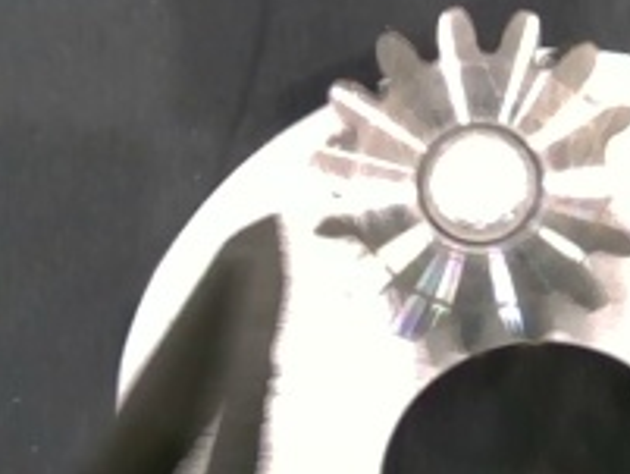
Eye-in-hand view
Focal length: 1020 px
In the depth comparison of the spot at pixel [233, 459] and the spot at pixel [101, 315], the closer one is the spot at pixel [233, 459].
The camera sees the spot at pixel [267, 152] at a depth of 14.9 cm.
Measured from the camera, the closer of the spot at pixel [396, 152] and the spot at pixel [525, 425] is the spot at pixel [396, 152].
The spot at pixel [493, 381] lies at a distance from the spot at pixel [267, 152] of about 5.1 cm.
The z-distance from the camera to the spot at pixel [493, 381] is 16.0 cm.
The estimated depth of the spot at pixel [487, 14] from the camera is 15.2 cm.
